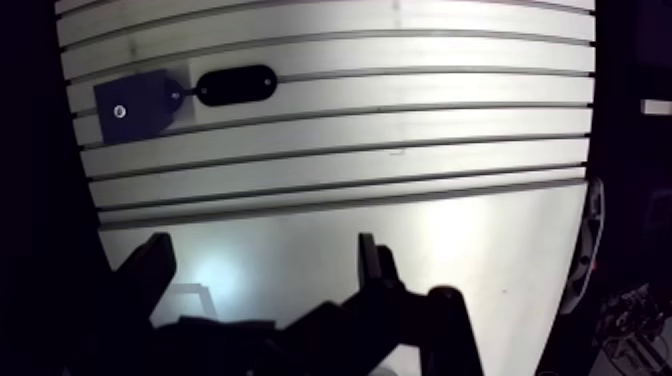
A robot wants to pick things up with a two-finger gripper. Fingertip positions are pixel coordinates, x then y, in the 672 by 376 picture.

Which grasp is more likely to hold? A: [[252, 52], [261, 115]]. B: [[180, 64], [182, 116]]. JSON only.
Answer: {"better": "A", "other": "misses"}

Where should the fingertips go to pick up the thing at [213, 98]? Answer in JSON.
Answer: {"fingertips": [[233, 60], [240, 112]]}

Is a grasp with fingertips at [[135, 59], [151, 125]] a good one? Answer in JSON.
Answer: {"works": false, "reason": "finger_hits_object"}

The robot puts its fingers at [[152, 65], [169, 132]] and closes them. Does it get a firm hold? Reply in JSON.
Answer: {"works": true}

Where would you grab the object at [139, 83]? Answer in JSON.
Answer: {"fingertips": [[117, 73], [127, 142]]}

